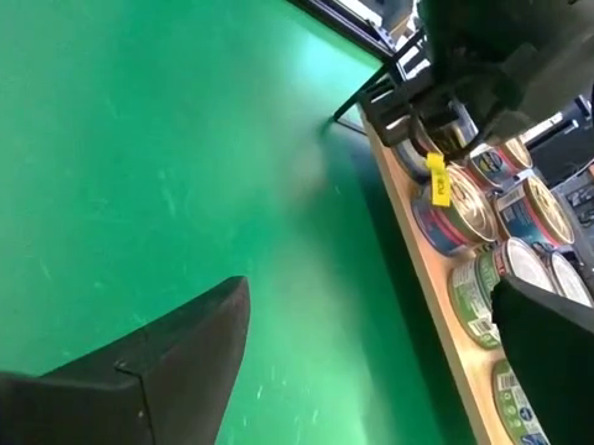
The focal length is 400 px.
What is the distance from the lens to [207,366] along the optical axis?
0.268ft

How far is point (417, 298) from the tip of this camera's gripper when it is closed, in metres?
0.313

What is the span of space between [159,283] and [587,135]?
11.919 ft

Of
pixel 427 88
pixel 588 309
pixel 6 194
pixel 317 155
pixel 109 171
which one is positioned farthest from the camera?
pixel 317 155

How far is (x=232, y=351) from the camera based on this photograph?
0.094m

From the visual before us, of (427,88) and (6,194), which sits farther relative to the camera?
(427,88)

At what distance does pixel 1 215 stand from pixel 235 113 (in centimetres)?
20.3

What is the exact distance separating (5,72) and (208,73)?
156 mm

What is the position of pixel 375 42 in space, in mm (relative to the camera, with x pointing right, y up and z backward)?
(135, 308, -673)

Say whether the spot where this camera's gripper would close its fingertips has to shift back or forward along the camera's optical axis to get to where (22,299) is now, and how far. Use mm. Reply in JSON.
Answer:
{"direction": "forward", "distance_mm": 87}

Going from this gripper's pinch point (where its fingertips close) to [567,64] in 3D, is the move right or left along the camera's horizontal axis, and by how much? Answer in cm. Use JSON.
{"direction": "right", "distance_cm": 11.4}

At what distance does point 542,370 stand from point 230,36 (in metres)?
0.427

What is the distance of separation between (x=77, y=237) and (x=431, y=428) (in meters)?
0.292

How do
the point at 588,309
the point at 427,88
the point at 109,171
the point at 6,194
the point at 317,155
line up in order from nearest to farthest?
the point at 588,309
the point at 6,194
the point at 109,171
the point at 427,88
the point at 317,155

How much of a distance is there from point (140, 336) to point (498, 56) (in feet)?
0.749

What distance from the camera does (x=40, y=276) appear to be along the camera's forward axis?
0.204 metres

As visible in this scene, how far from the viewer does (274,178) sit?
0.351 m

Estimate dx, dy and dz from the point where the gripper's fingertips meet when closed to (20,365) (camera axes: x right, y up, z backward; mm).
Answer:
(-139, -42, -74)

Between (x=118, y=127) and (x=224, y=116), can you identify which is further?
(x=224, y=116)

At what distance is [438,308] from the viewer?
0.334 m

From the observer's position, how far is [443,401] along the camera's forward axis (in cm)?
34.2

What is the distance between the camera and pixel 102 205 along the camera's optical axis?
0.242 m

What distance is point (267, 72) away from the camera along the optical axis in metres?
0.433

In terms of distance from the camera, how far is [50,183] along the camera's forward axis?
0.230 meters

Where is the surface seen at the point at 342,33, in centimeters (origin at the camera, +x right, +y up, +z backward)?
(7.3, 30.2, -63.4)

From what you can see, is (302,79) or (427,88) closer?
(427,88)

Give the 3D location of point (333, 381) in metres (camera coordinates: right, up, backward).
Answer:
(0.026, -0.112, -0.280)
